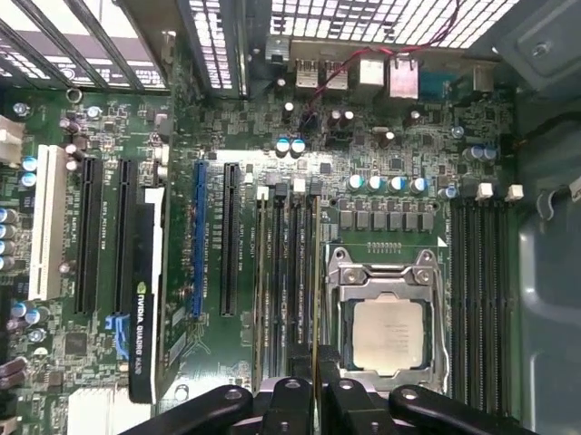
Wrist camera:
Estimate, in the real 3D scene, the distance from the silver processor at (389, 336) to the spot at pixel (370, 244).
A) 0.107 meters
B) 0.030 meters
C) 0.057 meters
C) 0.057 meters

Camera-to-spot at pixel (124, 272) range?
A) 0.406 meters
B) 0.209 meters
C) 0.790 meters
B) 0.209 meters

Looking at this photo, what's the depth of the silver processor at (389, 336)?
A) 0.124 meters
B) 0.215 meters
B) 0.215 meters

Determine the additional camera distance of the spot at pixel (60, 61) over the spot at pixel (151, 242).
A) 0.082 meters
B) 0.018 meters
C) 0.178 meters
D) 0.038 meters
D) 0.038 meters

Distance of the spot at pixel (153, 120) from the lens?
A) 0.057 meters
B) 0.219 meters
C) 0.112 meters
B) 0.219 meters

